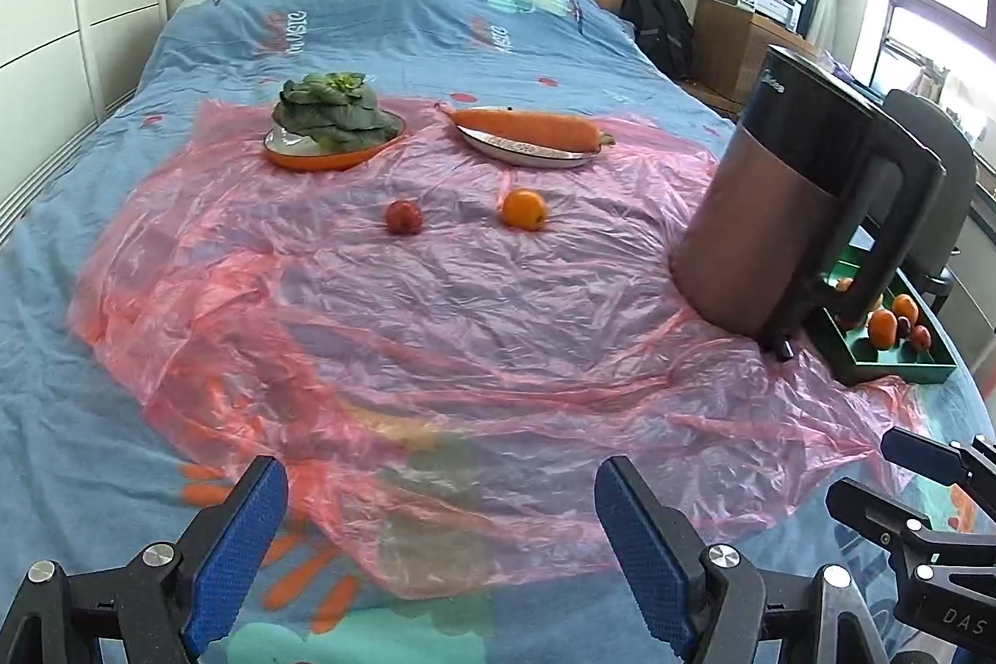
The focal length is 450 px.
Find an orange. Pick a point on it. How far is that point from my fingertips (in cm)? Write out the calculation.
Where the fingertips would meet: pixel (435, 458), depth ≈ 13.1 cm
Orange: pixel (522, 207), depth ≈ 38.5 cm
Forward = object depth − fingertip depth = 38.5 − 13.1 = 25.4 cm
Right of the fingertips ≈ 7.7 cm
Down from the fingertips ≈ -15.3 cm
Total distance = √(forward² + right² + down²) = √(25.4² + 7.7² + (-15.3)²) = 30.6 cm
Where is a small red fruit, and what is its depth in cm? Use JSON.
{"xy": [403, 217], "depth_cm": 37.4}
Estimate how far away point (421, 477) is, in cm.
23.3
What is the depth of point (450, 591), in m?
0.19
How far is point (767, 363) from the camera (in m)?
0.30
